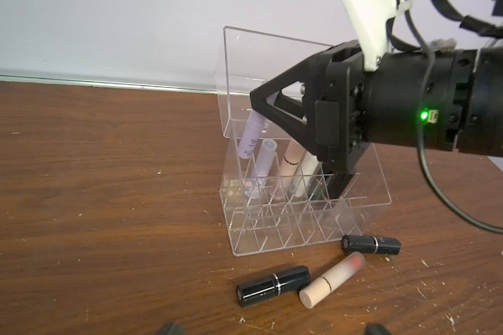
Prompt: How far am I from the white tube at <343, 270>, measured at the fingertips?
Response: 224 mm

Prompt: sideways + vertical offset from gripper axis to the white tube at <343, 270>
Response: 81 mm right, 135 mm down

